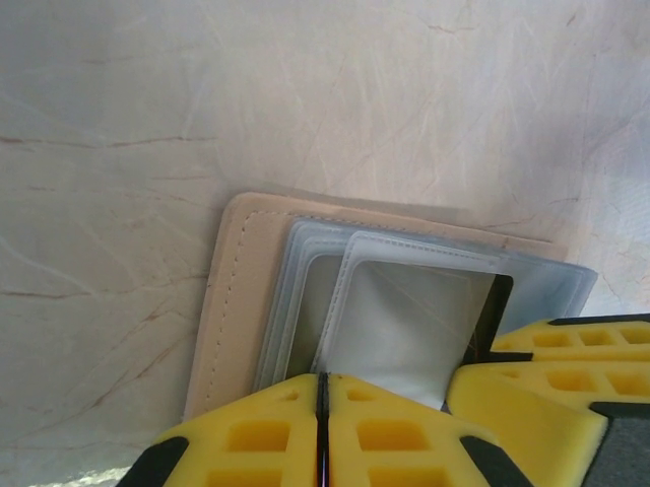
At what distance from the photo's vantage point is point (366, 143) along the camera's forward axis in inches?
3.52

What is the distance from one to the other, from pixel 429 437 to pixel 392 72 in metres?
0.072

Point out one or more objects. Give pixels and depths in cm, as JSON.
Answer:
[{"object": "card holder", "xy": [238, 293], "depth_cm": 8.0}]

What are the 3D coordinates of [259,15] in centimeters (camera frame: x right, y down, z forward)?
(-1.0, -3.9, 6.6)

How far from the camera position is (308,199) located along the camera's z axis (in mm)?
85

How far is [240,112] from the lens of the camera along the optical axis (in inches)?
2.76

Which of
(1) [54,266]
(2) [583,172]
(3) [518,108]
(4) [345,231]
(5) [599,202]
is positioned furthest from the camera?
(5) [599,202]

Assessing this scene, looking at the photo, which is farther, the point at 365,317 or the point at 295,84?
the point at 365,317

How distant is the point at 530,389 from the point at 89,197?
10.4 centimetres

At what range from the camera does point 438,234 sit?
0.116 meters

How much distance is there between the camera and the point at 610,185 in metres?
0.186

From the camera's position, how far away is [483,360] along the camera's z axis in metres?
0.121

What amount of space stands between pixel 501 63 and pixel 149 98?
0.093 metres

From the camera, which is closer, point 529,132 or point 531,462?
point 531,462

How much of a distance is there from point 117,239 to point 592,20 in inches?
6.08

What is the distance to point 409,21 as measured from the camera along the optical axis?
8.5cm

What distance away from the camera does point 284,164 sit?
0.259 ft

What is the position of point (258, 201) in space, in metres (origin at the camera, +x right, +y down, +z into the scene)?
(-0.012, -0.008, 0.077)
